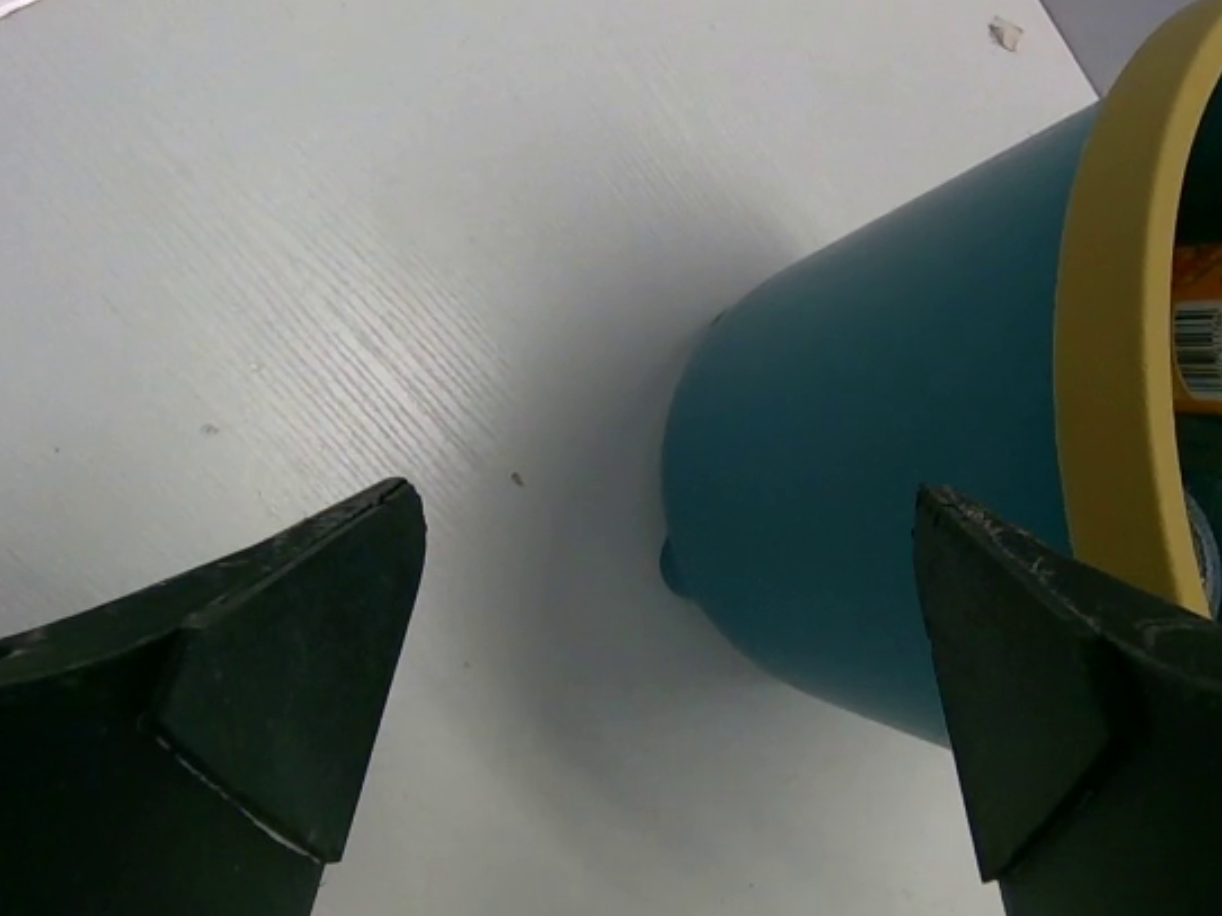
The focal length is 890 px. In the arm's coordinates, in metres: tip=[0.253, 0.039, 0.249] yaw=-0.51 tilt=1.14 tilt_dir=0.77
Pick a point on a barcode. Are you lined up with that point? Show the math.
Barcode: at (1200, 320)
Going straight down, the gripper lands at: (368, 534)
Offset right in the image: about 0.234 m
Offset up in the image: about 0.074 m
Image right, in the arm's axes = (cos(yaw), sin(yaw)) = (cos(-0.51), sin(-0.51)) = (0.873, -0.488)
Image up, in the arm's axes = (-sin(yaw), cos(yaw)) = (0.488, 0.873)
Move = offset right * image right + offset up * image up = 0.234 * (0.873, -0.488) + 0.074 * (0.488, 0.873) = (0.240, -0.050) m
New position = tip + move = (0.253, 0.039) + (0.240, -0.050) = (0.493, -0.011) m
Length of the move = sqrt(0.240^2 + (-0.050)^2) = 0.245 m
Lined up (within 0.02 m)? 0.245 >= 0.02, so no
